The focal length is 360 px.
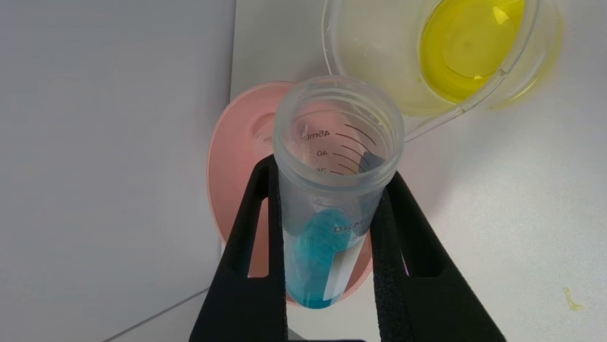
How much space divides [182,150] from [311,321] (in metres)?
0.209

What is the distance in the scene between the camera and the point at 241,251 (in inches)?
3.47

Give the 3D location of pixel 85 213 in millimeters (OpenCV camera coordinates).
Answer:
(-172, 34, 276)

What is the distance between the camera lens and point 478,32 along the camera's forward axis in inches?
8.49

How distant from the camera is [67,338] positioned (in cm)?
29.2

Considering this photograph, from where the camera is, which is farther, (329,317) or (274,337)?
(329,317)

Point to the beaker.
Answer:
(374,42)

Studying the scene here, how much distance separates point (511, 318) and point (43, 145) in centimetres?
33.6

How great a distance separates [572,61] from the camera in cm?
19.7

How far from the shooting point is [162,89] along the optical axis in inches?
11.73

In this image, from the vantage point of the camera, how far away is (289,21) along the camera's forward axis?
0.300m

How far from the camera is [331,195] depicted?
0.098 meters

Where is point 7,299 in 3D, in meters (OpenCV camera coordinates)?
(-0.214, 0.093, 0.248)

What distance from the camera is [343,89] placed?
113 millimetres

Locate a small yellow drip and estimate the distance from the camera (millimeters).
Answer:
(568, 299), 215 millimeters

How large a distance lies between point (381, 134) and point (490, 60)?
145mm

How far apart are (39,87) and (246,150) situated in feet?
0.475

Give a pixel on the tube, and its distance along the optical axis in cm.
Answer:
(324, 243), 11.6 cm

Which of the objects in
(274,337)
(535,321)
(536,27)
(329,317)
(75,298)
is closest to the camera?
(274,337)
